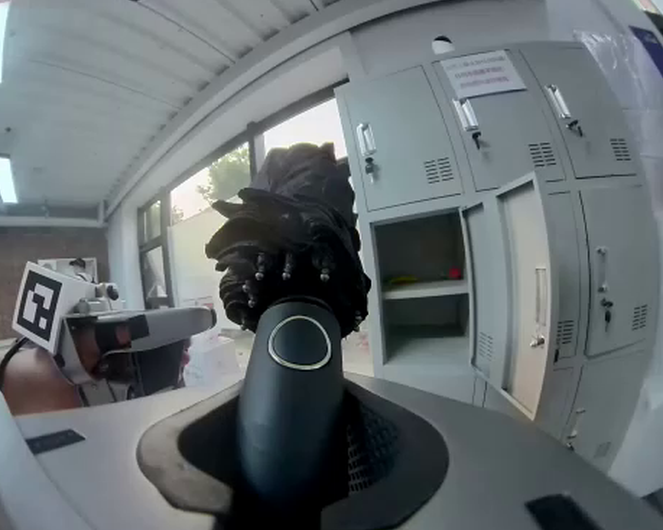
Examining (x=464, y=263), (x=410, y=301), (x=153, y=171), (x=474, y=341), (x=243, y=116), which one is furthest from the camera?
(x=153, y=171)

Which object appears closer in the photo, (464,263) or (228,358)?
(464,263)

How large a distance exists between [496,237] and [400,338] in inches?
21.86

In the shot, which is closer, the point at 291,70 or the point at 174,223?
the point at 291,70

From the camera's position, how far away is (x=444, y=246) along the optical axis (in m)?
0.909

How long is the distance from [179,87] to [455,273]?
2407 millimetres

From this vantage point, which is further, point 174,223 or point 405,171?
point 174,223

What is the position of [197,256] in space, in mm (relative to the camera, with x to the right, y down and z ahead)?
(-1468, -94, 2122)

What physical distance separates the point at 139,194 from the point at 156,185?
1.226 ft

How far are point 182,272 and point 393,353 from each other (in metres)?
2.514

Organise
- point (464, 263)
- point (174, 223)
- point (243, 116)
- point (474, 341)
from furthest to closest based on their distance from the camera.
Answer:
point (174, 223) → point (243, 116) → point (464, 263) → point (474, 341)

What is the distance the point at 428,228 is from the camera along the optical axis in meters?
0.930

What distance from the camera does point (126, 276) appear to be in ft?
7.842

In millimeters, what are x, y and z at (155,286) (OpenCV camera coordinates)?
(-2534, 326, 2557)

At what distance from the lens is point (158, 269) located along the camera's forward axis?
248.1 cm

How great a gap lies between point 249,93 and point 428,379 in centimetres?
205.6

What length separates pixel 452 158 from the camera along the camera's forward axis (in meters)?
0.534

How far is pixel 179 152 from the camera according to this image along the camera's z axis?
1772 millimetres

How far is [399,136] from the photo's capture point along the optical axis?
0.583 m

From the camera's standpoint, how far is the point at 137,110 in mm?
1309

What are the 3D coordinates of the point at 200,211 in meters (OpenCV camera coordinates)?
(-1.430, -0.592, 2.092)

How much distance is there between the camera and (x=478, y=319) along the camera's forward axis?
0.524 metres

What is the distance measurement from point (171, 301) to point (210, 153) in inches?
74.31
